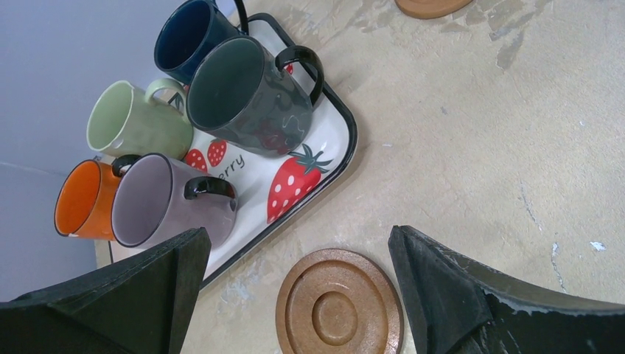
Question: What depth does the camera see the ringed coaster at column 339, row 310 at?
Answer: I'd estimate 10.0 inches.

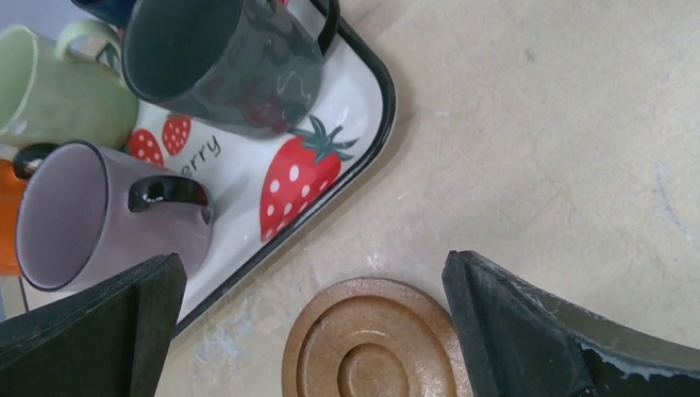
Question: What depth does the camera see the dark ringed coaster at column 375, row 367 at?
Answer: I'd estimate 9.6 inches.

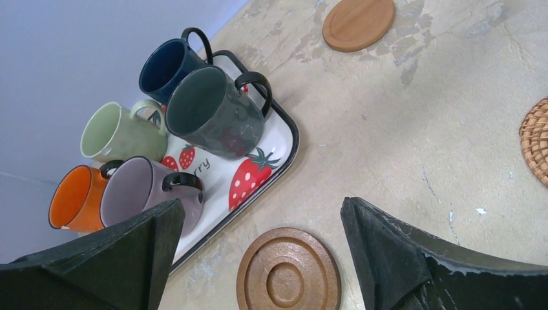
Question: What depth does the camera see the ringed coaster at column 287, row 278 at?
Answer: I'd estimate 10.7 inches.

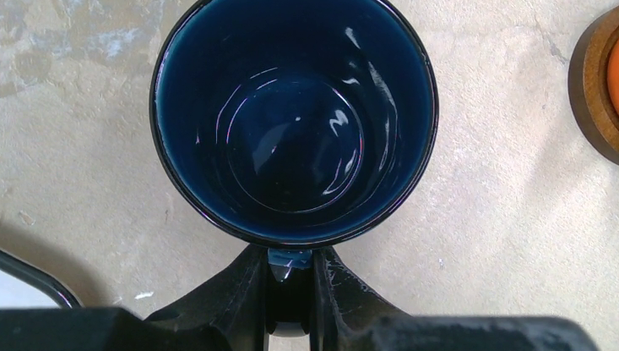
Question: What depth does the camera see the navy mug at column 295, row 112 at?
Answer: I'd estimate 6.4 inches.

